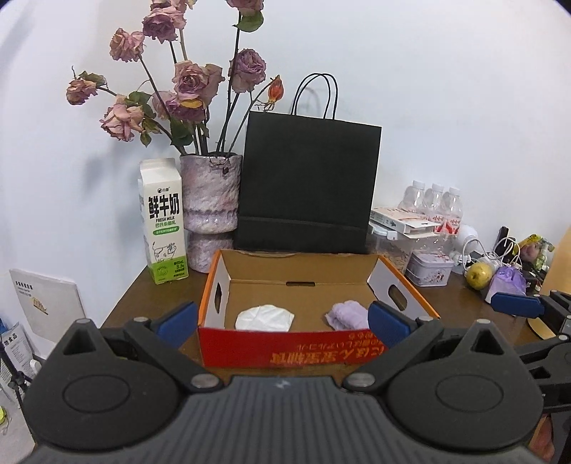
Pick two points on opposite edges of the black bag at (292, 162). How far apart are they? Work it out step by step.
Actual size ≈ 24.7 cm
Edges: (243, 157), (376, 171)
Size in pixels = √((376 − 243)² + (171 − 157)²) = 134 px
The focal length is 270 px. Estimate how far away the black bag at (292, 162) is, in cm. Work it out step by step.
Depth = focal length × actual size / size in pixels = 270 × 24.7 / 134 = 49.8 cm
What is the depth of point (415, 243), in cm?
59.0
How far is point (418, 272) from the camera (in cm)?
55.0
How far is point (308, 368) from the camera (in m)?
0.320
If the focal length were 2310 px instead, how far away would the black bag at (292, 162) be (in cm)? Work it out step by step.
Depth = focal length × actual size / size in pixels = 2310 × 24.7 / 134 = 425.8 cm
